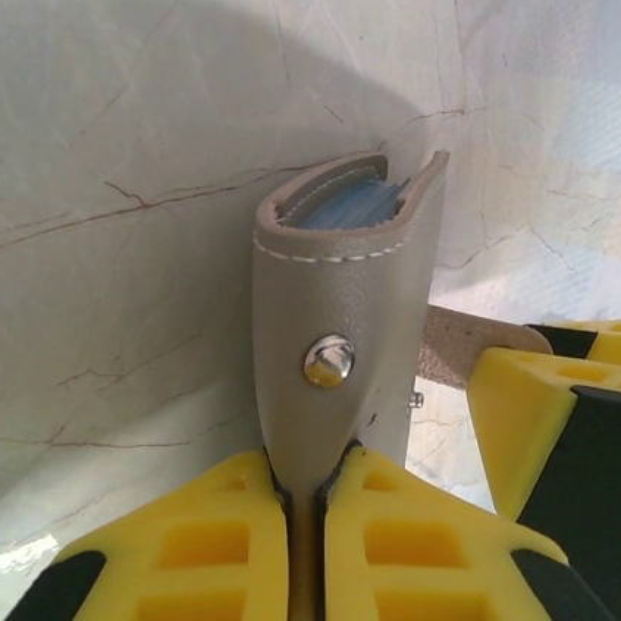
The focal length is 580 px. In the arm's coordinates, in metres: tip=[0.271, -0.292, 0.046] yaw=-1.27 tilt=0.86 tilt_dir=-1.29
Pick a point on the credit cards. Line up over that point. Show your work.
Credit cards: pixel (347, 203)
Going straight down, the gripper lands at: (187, 409)
Error right in the image ~ 0.031 m
Error up in the image ~ 0.036 m
Image right, in the arm's axes = (cos(yaw), sin(yaw)) = (cos(-1.27), sin(-1.27)) = (0.296, -0.955)
Image up, in the arm's axes = (-sin(yaw), cos(yaw)) = (0.955, 0.296)
Move = error right * image right + error up * image up = 0.031 * (0.296, -0.955) + 0.036 * (0.955, 0.296) = (0.044, -0.019) m
New position = tip + move = (0.271, -0.292) + (0.044, -0.019) = (0.315, -0.311) m
Length of the move = sqrt(0.044**2 + (-0.019)**2) = 0.048 m
Lined up before the move (within 0.02 m)? 0.048 >= 0.02, so no
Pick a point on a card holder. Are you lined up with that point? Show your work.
Card holder: pixel (339, 298)
Going straight down, the gripper lands at: (187, 409)
Error right in the image ~ -0.003 m
Error up in the image ~ 0.040 m
Image right, in the arm's axes = (cos(yaw), sin(yaw)) = (cos(-1.27), sin(-1.27)) = (0.296, -0.955)
Image up, in the arm's axes = (-sin(yaw), cos(yaw)) = (0.955, 0.296)
Move = error right * image right + error up * image up = -0.003 * (0.296, -0.955) + 0.040 * (0.955, 0.296) = (0.037, 0.015) m
New position = tip + move = (0.271, -0.292) + (0.037, 0.015) = (0.308, -0.277) m
Length of the move = sqrt(0.037**2 + 0.015**2) = 0.040 m
Lined up (within 0.02 m)? 0.040 >= 0.02, so no
